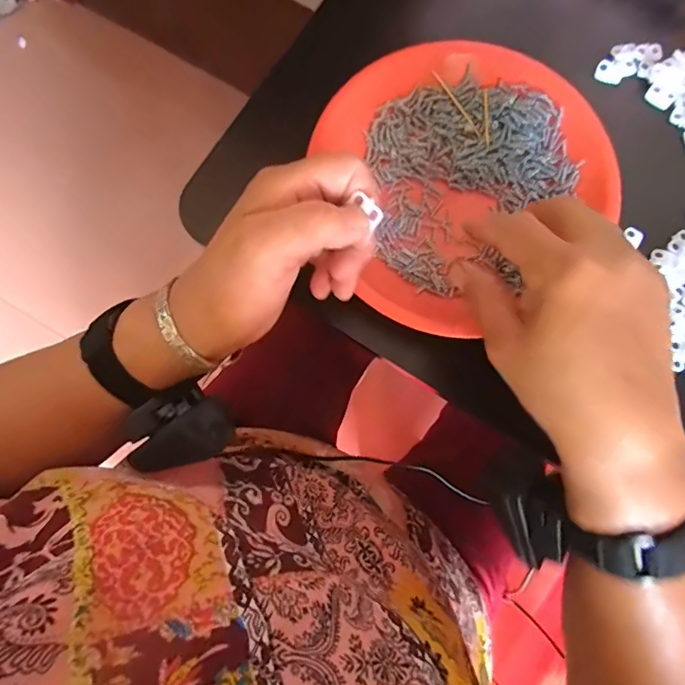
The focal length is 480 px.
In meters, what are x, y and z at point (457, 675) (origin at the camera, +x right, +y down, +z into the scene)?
(0.053, 0.153, 0.223)

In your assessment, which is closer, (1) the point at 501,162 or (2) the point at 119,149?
(1) the point at 501,162

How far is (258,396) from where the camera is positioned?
584 mm

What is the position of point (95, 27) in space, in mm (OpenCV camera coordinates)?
(-637, -810, 1244)

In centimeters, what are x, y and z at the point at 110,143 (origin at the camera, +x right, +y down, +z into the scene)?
(-72.4, -62.3, 151.2)

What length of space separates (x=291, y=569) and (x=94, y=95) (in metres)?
1.56

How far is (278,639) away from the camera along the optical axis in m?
0.20

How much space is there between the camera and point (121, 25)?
126.0cm

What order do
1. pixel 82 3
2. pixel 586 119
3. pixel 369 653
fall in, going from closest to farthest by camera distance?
pixel 369 653
pixel 586 119
pixel 82 3

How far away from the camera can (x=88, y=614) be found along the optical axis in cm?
17.9

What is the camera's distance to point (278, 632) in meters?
0.20

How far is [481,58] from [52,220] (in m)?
1.97

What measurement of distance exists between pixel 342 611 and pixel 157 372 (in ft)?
0.49

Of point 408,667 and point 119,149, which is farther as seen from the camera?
point 119,149

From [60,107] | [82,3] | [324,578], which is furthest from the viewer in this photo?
[60,107]

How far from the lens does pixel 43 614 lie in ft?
0.55

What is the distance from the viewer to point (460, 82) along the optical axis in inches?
12.98

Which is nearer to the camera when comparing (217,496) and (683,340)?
(217,496)

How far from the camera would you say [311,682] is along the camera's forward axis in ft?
0.63

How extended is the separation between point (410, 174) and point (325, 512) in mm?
230

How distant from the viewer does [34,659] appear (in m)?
0.16

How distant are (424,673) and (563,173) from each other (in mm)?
302

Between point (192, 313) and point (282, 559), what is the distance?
0.13 metres
